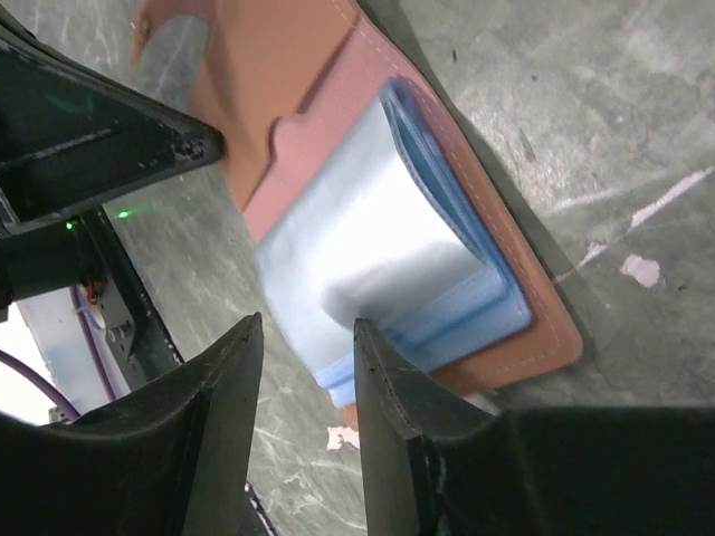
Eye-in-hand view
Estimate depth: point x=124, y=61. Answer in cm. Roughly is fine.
The depth is 26 centimetres.
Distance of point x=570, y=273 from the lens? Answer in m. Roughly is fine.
0.12 metres, roughly.
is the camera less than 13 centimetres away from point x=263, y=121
no
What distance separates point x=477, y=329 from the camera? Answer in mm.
128 millimetres or so.
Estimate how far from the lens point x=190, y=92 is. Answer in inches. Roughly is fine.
The camera is 8 inches from point x=190, y=92.
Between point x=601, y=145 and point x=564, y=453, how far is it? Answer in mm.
Somewhere around 90 millimetres.
